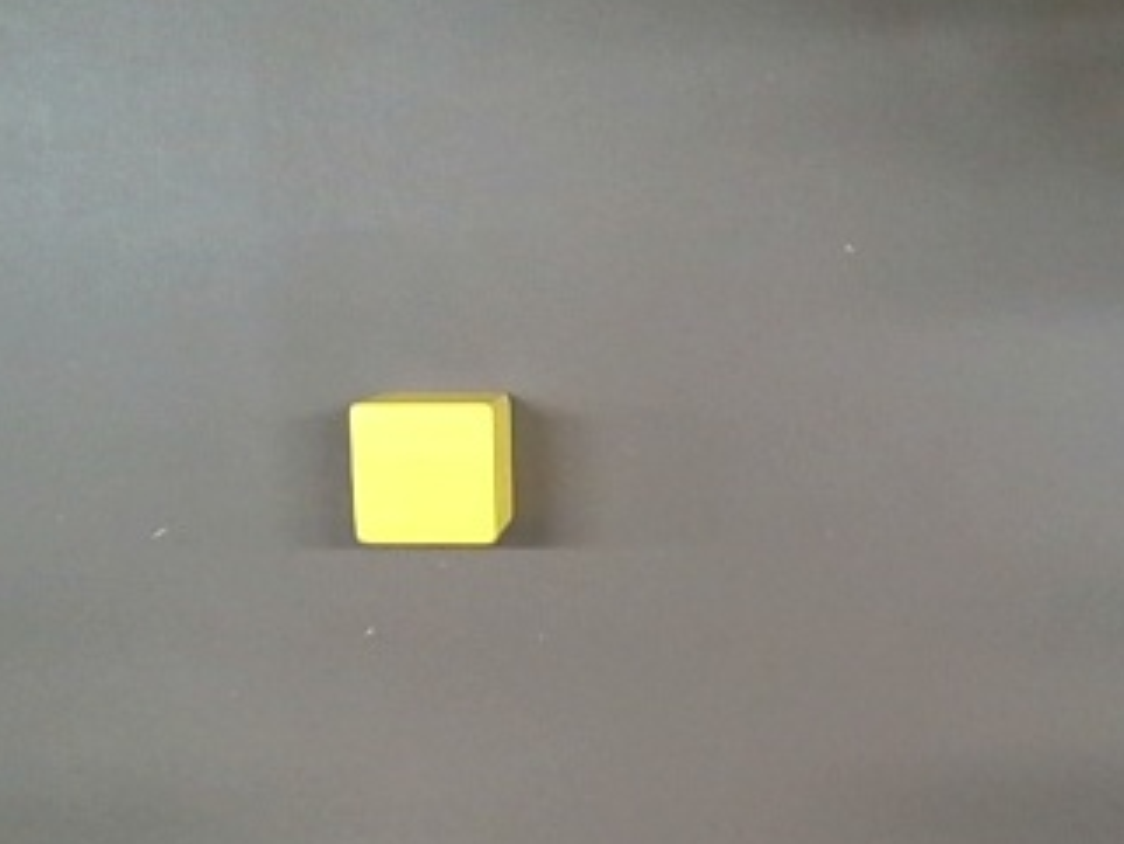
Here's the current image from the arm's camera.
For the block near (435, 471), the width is 6 centimeters.
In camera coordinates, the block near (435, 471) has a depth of 47 centimeters.
